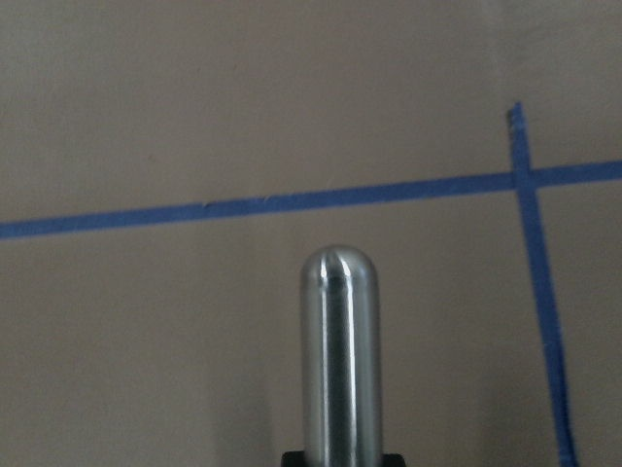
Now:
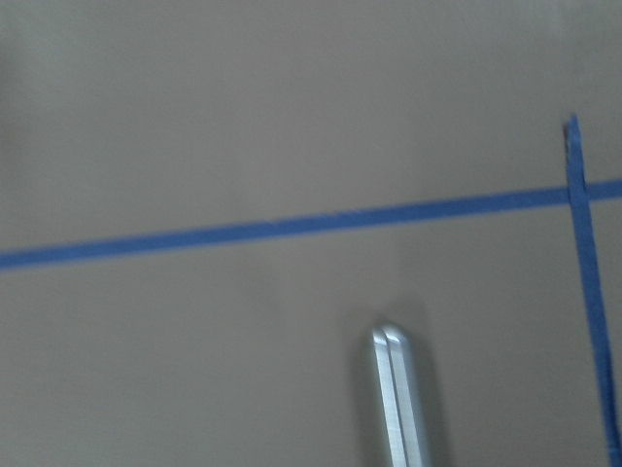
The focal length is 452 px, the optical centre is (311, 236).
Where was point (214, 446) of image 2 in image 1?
out of view
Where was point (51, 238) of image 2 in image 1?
out of view
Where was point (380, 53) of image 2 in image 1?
out of view
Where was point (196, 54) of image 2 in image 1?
out of view
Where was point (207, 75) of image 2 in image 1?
out of view
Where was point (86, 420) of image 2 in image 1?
out of view
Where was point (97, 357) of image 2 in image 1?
out of view
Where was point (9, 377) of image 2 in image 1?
out of view
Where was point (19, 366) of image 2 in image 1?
out of view
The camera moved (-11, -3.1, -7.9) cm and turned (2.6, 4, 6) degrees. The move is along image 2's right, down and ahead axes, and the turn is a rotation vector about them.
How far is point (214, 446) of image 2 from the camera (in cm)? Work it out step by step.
Match in image 1: out of view, so can't triangulate
Estimated depth ~ 29.8 cm
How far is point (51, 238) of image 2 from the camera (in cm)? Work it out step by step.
Match in image 1: out of view, so can't triangulate
Estimated depth ~ 31.4 cm
